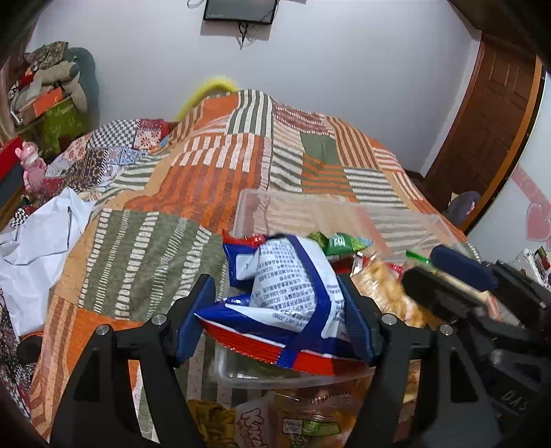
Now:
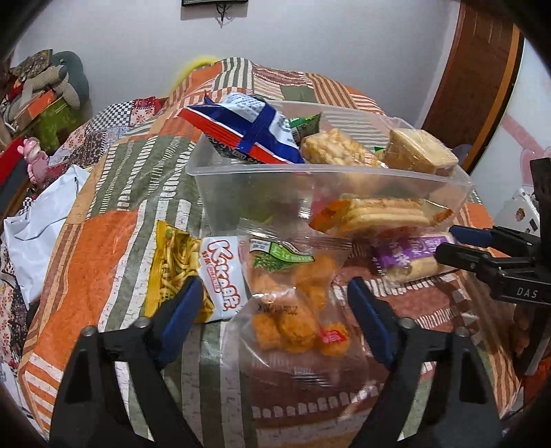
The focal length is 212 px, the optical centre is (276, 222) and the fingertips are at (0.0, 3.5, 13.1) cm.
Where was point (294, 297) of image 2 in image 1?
out of view
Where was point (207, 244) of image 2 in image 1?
[240, 414]
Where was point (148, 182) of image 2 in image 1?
[150, 290]
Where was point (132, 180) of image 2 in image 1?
[130, 279]
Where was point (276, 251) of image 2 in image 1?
[307, 428]
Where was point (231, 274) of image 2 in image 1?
[264, 435]
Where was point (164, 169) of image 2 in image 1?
[169, 276]
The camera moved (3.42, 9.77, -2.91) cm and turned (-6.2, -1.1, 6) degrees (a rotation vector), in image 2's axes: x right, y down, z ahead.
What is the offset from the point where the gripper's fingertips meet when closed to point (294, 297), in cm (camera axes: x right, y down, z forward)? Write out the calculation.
In image 1: out of view, so can't triangulate
Estimated depth ≈ 10.3 cm
Right of the camera ≈ 0.9 cm
Down from the camera ≈ 3.8 cm
Offset = (right, down, depth) - fingertips = (0.9, 3.8, 10.3) - (0.0, 3.5, 13.1) = (0.9, 0.3, -2.8) cm
If I closed now, would that point be between the fingertips? maybe
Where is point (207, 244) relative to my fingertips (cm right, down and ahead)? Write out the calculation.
In image 1: (240, 414)
Lens distortion: too large to triangulate
Estimated depth ≈ 13.3 cm
Right of the camera ≈ -4.5 cm
Down from the camera ≈ 1.4 cm
Offset = (right, down, depth) - fingertips = (-4.5, 1.4, 13.3) - (0.0, 3.5, 13.1) = (-4.5, -2.1, 0.2) cm
If I closed now, would that point be between the fingertips? no
